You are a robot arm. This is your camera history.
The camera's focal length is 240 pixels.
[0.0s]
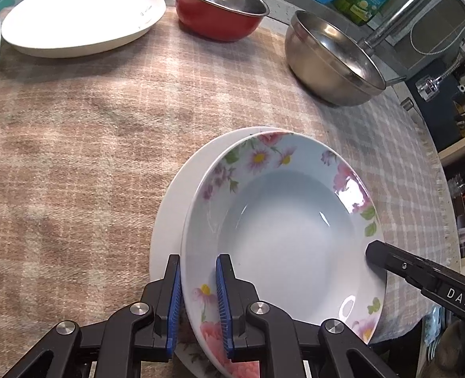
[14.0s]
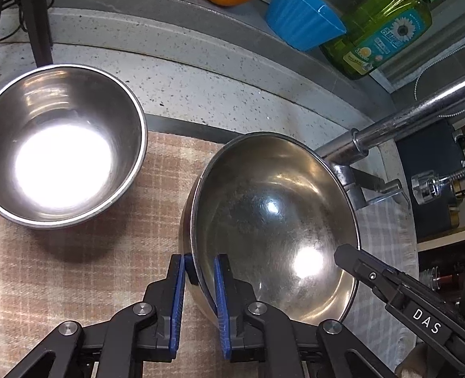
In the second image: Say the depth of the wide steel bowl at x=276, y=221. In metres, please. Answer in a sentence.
The depth is 0.181 m.
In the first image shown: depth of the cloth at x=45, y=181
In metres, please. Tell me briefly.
Around 0.129 m.
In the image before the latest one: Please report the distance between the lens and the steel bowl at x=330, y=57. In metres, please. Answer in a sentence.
It's roughly 0.208 m from the lens.
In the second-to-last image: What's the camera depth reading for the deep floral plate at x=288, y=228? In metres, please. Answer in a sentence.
The camera is 0.175 m from the deep floral plate at x=288, y=228.
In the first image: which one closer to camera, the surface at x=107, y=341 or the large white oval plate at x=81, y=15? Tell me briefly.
Closer: the surface at x=107, y=341
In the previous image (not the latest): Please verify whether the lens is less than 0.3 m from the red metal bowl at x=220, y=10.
yes
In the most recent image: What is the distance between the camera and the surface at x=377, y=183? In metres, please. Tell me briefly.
Around 0.463 m.
